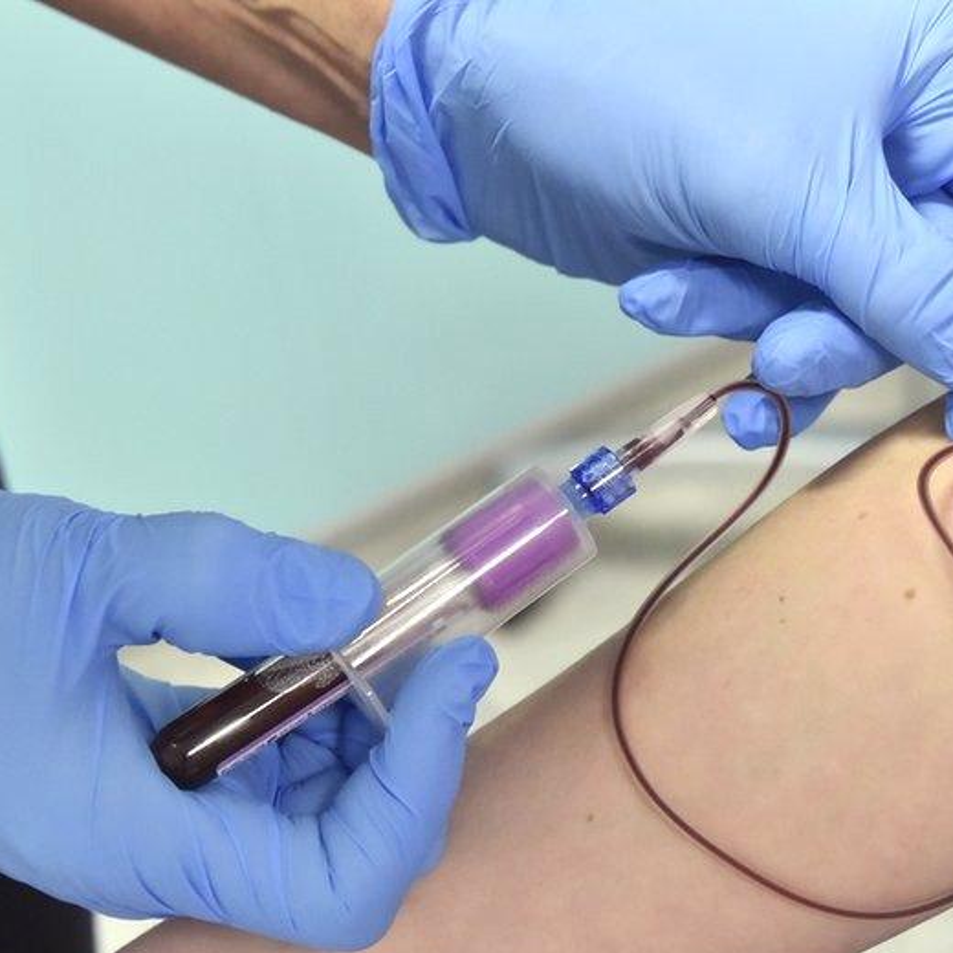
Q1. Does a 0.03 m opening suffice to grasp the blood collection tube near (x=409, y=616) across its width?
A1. yes

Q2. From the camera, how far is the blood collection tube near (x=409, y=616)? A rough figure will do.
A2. 33 cm

